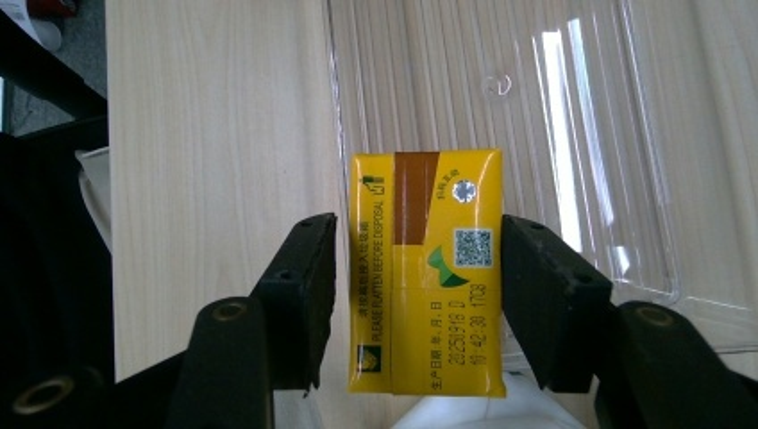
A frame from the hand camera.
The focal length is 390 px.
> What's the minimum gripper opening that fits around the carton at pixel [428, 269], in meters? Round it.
The width across the carton at pixel [428, 269] works out to 0.03 meters.
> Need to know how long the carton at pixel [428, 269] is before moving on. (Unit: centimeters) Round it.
The actual length of the carton at pixel [428, 269] is close to 5 centimeters.
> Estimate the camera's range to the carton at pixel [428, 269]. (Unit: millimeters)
The distance from the camera to the carton at pixel [428, 269] is 85 millimeters.
